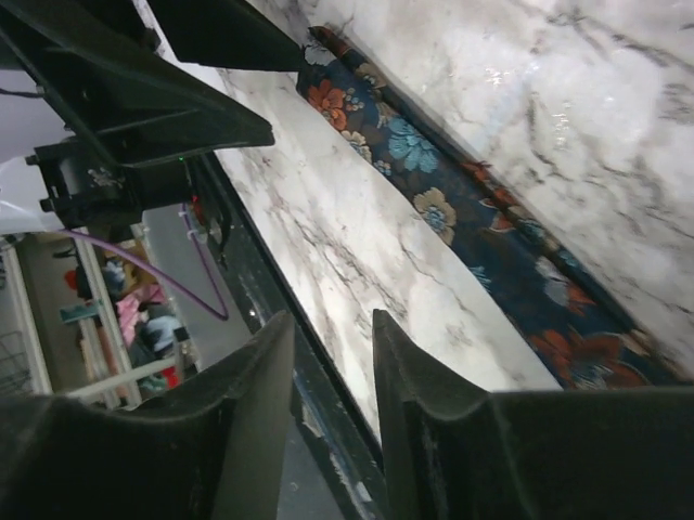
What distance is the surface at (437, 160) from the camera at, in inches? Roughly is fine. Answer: 7 inches.
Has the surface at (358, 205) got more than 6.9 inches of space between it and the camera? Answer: Yes.
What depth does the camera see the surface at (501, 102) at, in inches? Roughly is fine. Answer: 6 inches, roughly.
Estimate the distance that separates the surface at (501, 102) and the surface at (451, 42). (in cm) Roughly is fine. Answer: Roughly 3 centimetres.
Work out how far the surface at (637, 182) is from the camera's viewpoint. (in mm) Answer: Estimated at 125 millimetres.
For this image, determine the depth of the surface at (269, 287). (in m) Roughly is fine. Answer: The depth is 0.41 metres.
